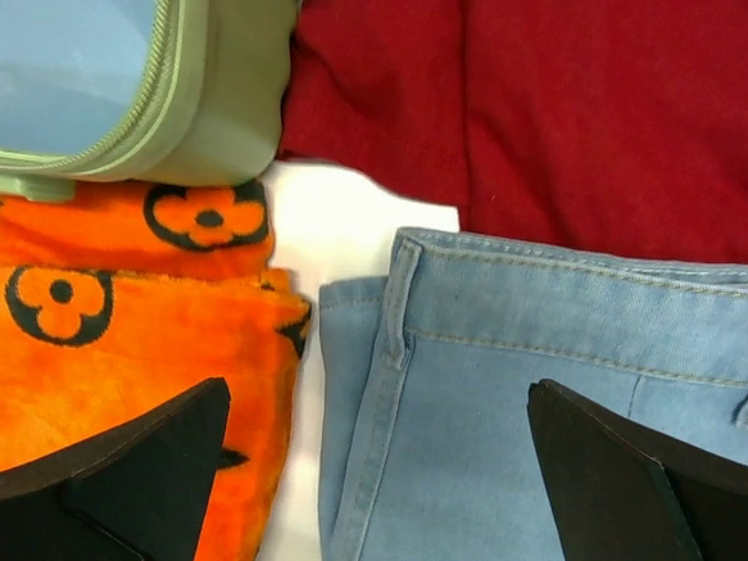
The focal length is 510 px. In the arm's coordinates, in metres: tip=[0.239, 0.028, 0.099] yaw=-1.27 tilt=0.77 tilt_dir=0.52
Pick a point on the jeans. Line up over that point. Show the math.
Jeans: pixel (438, 523)
Going straight down, the gripper lands at: (415, 344)
Error right in the image ≈ 0.010 m
Error up in the image ≈ -0.090 m
Image right, in the arm's axes = (cos(yaw), sin(yaw)) = (cos(-1.27), sin(-1.27)) = (0.296, -0.955)
Image up, in the arm's axes = (-sin(yaw), cos(yaw)) = (0.955, 0.296)
Move = error right * image right + error up * image up = 0.010 * (0.296, -0.955) + (-0.090) * (0.955, 0.296) = (-0.083, -0.036) m
Target = tip + move = (0.239, 0.028) + (-0.083, -0.036) = (0.156, -0.008) m
Distance to move = sqrt((-0.083)^2 + (-0.036)^2) = 0.090 m
Already lined up (within 0.02 m)? 0.090 >= 0.02, so no
